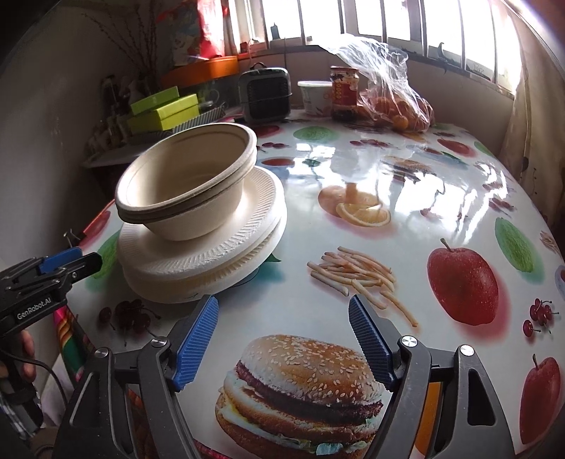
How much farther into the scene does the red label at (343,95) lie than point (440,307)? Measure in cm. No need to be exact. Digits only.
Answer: 26
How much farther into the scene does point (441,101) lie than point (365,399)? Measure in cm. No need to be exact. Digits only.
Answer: 36
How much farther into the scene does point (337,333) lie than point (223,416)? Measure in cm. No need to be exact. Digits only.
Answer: 3
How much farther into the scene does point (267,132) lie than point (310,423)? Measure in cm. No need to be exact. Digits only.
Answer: 32
